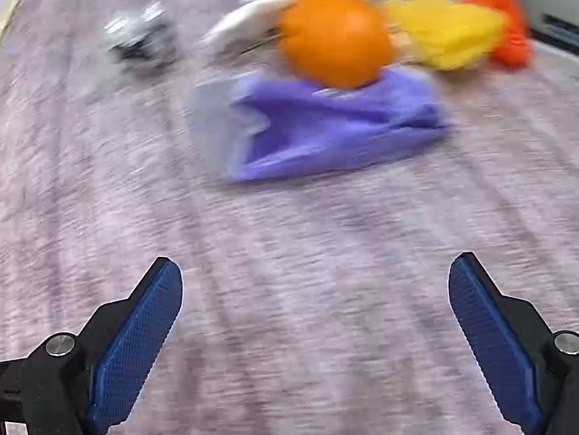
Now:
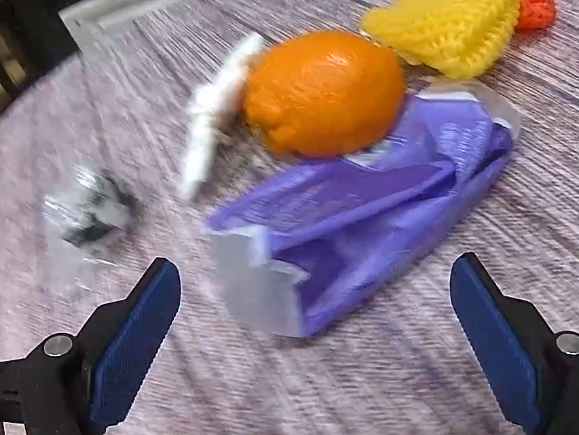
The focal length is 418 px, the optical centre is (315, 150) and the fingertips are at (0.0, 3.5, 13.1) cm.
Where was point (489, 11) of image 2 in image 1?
[475, 32]
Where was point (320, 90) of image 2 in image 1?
[332, 28]
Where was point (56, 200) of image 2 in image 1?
[120, 22]
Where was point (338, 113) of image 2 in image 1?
[336, 50]
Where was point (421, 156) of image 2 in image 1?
[373, 96]
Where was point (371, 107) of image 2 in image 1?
[359, 58]
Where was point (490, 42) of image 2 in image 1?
[465, 52]
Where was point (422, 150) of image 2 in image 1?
[376, 93]
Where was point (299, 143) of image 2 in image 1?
[301, 55]
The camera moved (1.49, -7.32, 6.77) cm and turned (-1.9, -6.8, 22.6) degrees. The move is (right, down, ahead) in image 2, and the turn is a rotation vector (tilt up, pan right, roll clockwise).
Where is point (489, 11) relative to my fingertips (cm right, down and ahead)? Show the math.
In image 1: (475, 32)
Lens distortion: too large to triangulate
Depth by eye ≈ 19.9 cm
Right of the camera ≈ 9.2 cm
Down from the camera ≈ -7.3 cm
Offset = (right, down, depth) - fingertips = (9.2, -7.3, 19.9) - (0.0, 3.5, 13.1) = (9.2, -10.8, 6.8) cm
Between the fingers? no
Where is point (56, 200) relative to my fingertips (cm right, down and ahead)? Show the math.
In image 1: (120, 22)
Lens distortion: too large to triangulate
Depth by eye ≈ 19.8 cm
Right of the camera ≈ -14.4 cm
Down from the camera ≈ 2.8 cm
Offset = (right, down, depth) - fingertips = (-14.4, 2.8, 19.8) - (0.0, 3.5, 13.1) = (-14.4, -0.7, 6.7) cm
Between the fingers? no
